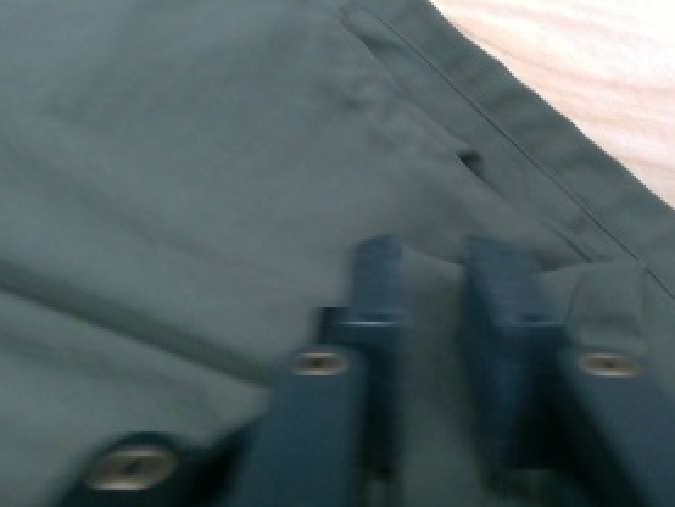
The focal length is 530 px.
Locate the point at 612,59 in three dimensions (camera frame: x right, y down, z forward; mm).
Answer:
(95, -67, 173)

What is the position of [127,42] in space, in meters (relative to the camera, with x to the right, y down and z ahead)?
(-0.062, -0.063, 0.162)

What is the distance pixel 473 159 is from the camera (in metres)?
0.14

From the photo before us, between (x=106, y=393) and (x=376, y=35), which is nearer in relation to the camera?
(x=106, y=393)

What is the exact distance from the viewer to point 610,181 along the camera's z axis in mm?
133

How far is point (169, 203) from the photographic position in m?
0.13

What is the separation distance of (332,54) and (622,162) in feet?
0.31

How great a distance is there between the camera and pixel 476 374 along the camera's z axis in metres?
0.09

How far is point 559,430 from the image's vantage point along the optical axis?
0.230 feet

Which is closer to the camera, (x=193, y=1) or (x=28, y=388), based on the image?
(x=28, y=388)

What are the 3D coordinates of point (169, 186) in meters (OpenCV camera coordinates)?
(-0.041, -0.017, 0.135)

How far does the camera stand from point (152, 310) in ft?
0.37

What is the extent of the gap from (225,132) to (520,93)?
84 millimetres

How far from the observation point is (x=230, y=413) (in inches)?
3.88

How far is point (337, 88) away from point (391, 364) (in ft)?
0.32

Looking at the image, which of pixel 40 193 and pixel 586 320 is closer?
pixel 586 320

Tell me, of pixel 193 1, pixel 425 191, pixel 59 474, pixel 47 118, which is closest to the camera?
pixel 59 474

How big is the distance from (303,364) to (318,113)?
0.298 ft

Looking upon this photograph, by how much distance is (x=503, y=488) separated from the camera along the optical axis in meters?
0.09

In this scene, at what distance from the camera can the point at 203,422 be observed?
0.10m

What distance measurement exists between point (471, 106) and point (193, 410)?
4.34 inches

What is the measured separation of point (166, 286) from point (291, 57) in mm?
79

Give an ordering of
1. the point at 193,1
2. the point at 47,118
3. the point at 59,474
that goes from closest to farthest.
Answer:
the point at 59,474 → the point at 47,118 → the point at 193,1
